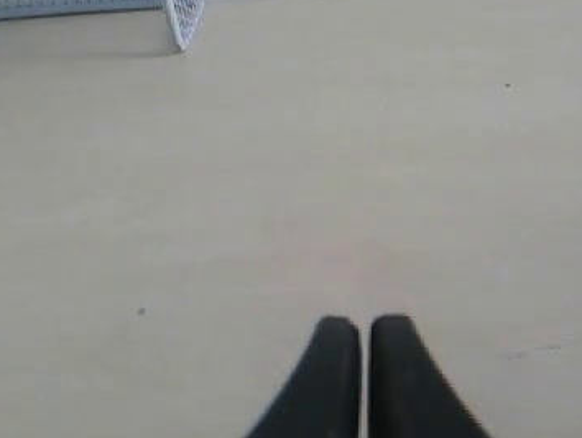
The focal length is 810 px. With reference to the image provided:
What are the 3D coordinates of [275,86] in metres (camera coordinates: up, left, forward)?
(0.090, 0.011, 0.549)

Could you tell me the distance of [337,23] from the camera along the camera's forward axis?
61.0 cm

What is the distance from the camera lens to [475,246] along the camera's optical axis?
0.398 metres

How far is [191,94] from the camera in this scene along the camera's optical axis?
0.557 m

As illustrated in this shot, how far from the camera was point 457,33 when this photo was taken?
1.873 ft

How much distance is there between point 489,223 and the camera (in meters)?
0.409

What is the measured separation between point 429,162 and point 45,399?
0.754ft

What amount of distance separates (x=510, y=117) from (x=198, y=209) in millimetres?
193

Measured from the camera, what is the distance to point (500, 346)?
1.140 feet

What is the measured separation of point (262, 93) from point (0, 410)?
26.2 cm

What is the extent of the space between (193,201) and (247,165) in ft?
0.133

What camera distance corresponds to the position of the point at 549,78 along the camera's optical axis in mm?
506

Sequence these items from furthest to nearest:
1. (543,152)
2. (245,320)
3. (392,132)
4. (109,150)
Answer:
(109,150) → (392,132) → (543,152) → (245,320)

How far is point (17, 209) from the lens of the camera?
48.3cm

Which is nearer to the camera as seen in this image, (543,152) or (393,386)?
(393,386)

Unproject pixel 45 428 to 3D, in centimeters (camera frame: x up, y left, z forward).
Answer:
(-8.6, 10.0, 35.8)

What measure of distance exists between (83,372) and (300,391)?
30.3cm

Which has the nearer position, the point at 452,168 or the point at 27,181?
the point at 452,168

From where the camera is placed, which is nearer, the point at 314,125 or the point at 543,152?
the point at 543,152

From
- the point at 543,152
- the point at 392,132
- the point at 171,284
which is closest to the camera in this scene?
the point at 171,284

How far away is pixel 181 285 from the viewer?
41.1 centimetres

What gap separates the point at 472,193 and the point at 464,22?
0.672ft

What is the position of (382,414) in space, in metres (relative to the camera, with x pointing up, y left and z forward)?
(-0.022, -0.010, 0.092)
